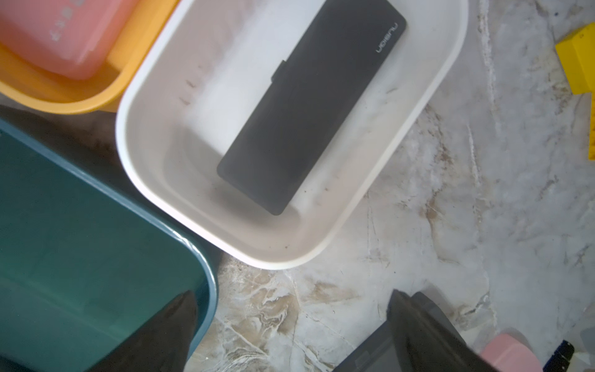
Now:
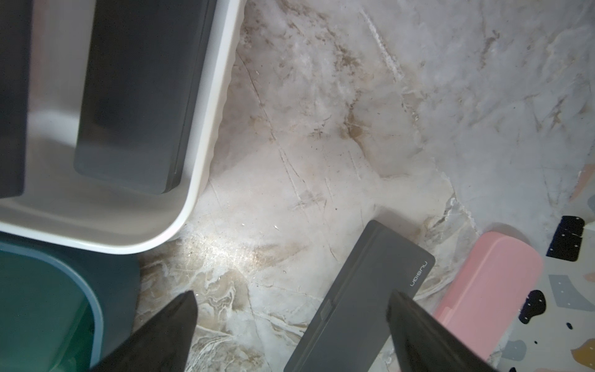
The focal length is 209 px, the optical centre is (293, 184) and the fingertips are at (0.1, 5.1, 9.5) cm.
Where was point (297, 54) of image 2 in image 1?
[410, 138]
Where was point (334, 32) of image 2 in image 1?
[443, 132]
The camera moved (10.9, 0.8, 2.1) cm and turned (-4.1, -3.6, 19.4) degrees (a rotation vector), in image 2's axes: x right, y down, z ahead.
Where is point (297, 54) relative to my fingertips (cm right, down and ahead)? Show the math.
Same point in image 1: (410, 138)
Lens distortion: small
Corrected for the turn = (410, 138) rotated by (4.1, 3.6, -19.4) degrees = (405, 79)
Parallax in x = 405 − 297 = 108 px
Pixels from centre = 405 − 293 = 112 px
Depth = (focal length × move right − pixels from centre × move ahead) / parallax = (209 × 10.9 − 112 × 2.1) / 108 = (2278.1 − 235.2) / 108 = 2042.9 / 108 = 18.9 cm
Right of the camera ≈ 0.4 cm
Down from the camera ≈ -11.0 cm
From the fingertips = (right, down, depth) − fingertips = (0.4, -11.0, 18.9) − (0.1, 5.1, 9.5) = (0.3, -16.1, 9.4) cm
Between the fingers? no
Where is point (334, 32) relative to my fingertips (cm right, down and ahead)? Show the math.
Same point in image 1: (443, 132)
Lens distortion: small
Corrected for the turn = (443, 132) rotated by (4.1, 3.6, -19.4) degrees = (438, 60)
Parallax in x = 438 − 334 = 104 px
Pixels from centre = 438 − 293 = 145 px
Depth = (focal length × move right − pixels from centre × move ahead) / parallax = (209 × 10.9 − 145 × 2.1) / 104 = (2278.1 − 304.5) / 104 = 1973.6 / 104 = 19.0 cm
Right of the camera ≈ 3.8 cm
Down from the camera ≈ -13.0 cm
From the fingertips = (right, down, depth) − fingertips = (3.8, -13.0, 19.0) − (0.1, 5.1, 9.5) = (3.7, -18.1, 9.5) cm
Between the fingers? no
